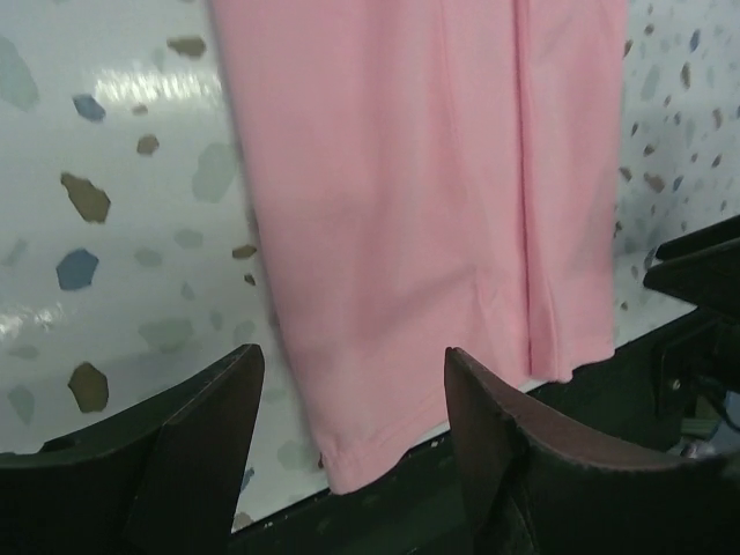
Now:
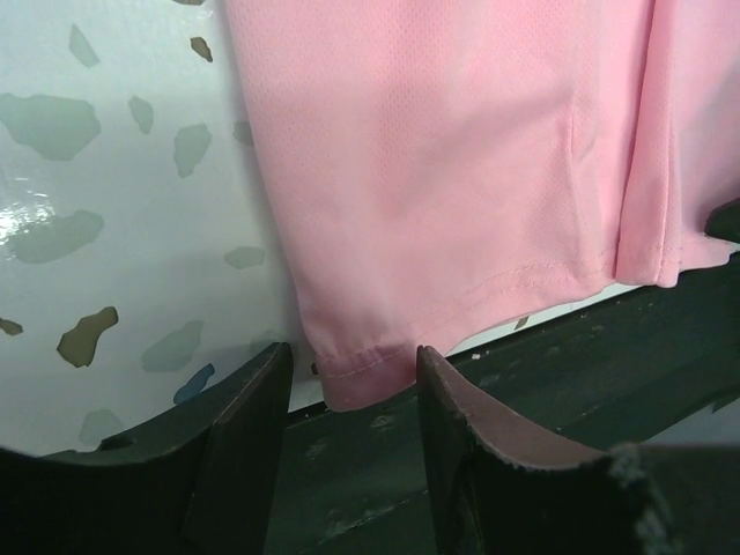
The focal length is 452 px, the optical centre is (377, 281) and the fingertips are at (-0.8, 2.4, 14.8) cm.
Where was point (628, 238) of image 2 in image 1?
[535, 347]
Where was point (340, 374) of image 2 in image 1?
[339, 465]
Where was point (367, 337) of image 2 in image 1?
[355, 437]
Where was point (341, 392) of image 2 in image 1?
[341, 479]
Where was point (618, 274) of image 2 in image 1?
[533, 372]
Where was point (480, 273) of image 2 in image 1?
[429, 386]
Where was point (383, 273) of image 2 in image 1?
[363, 395]
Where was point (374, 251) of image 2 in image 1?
[356, 382]
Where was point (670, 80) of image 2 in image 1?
[543, 246]
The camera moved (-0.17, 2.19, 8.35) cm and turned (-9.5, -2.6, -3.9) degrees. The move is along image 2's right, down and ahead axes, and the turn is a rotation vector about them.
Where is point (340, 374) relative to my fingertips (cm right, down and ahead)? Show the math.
Match in image 1: (339, 465)
Lens distortion: small, but there's too little parallax to triangulate reliably
Depth by eye: about 14.4 cm
Right of the camera = (x - centre x) * depth / focal length = (340 - 377) * 14.4 / 452 = -1.2 cm
Down from the camera = (y - centre y) * depth / focal length = (374 - 281) * 14.4 / 452 = 3.0 cm
Offset = (right, down, depth) - fingertips = (-1.2, 3.0, 14.4) - (-0.8, 2.4, 14.8) = (-0.4, 0.6, -0.4) cm
Between the fingers? yes
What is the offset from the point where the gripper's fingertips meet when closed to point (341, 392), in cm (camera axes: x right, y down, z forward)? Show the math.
Match in image 1: (341, 479)
Lens distortion: small, but there's too little parallax to triangulate reliably
Depth by eye: about 14.7 cm
Right of the camera = (x - centre x) * depth / focal length = (341 - 377) * 14.7 / 452 = -1.2 cm
Down from the camera = (y - centre y) * depth / focal length = (392 - 281) * 14.7 / 452 = 3.6 cm
Offset = (right, down, depth) - fingertips = (-1.2, 3.6, 14.7) - (-0.8, 2.4, 14.8) = (-0.4, 1.2, -0.1) cm
Between the fingers? yes
